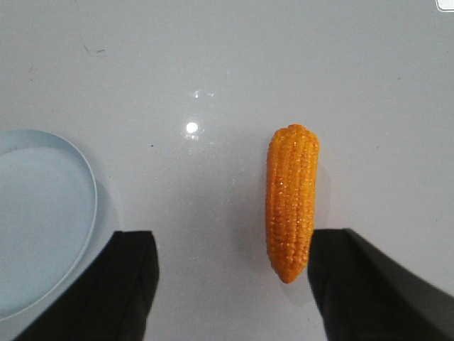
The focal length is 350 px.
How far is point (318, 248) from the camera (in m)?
0.10
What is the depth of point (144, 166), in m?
0.37
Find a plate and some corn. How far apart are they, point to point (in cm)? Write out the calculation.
Plate: pixel (47, 186), depth: about 37.3 cm
Corn: pixel (294, 145), depth: about 30.8 cm
Difference in the image plane: about 25.2 cm
Depth difference = 37.3 - 30.8 = 6.5 cm
Straight-line distance = sqrt(difference in the image plane^2 + depth difference^2) = sqrt(25.2^2 + 6.5^2) = 26.0 cm
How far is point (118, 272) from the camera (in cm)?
9.1
